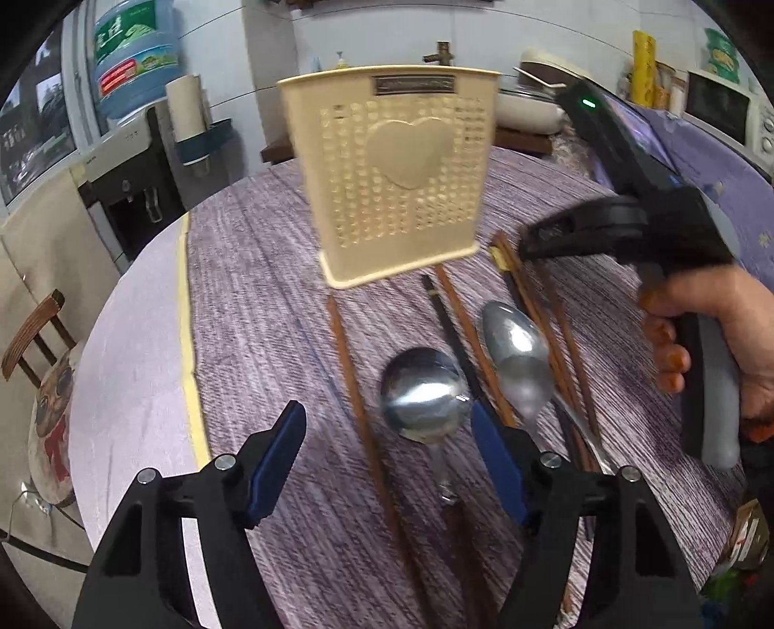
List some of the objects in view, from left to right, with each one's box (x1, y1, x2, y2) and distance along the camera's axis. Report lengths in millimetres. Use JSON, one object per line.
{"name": "beige plastic basket", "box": [279, 65, 499, 288], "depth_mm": 161}
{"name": "metal spoon", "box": [380, 347, 497, 629], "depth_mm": 137}
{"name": "black chopstick", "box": [421, 274, 500, 421], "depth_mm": 183}
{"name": "wooden chopstick", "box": [433, 265, 519, 428], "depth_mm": 143}
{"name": "metal spoon", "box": [480, 301, 618, 475], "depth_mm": 154}
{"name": "black chopstick", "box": [489, 244, 527, 314], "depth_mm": 234}
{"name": "wooden chopstick", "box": [533, 261, 601, 439], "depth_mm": 197}

